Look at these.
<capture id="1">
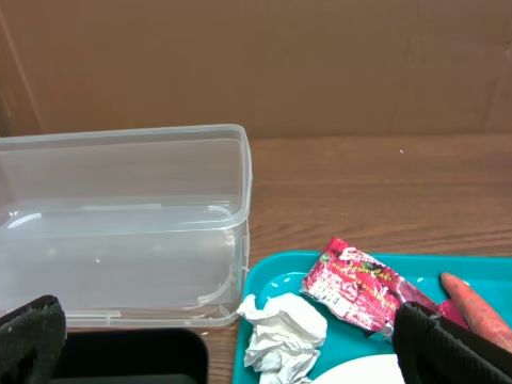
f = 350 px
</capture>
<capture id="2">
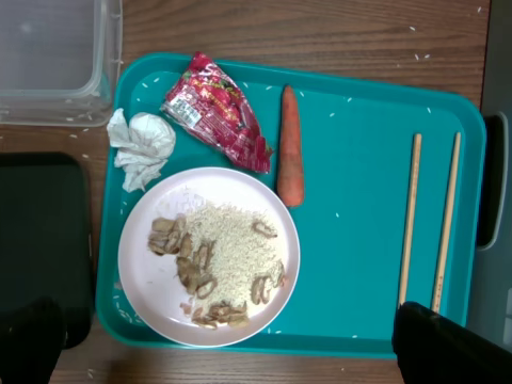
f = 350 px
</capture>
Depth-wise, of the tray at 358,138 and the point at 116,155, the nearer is the point at 116,155.
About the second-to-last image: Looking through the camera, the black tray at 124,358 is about 23.9 centimeters away.
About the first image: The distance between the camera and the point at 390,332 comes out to 25.9 centimeters.
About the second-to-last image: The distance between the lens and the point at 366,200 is 44.5 centimeters.
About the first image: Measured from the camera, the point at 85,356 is 23.8 centimeters away.
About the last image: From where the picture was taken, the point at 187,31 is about 36.7 centimeters away.
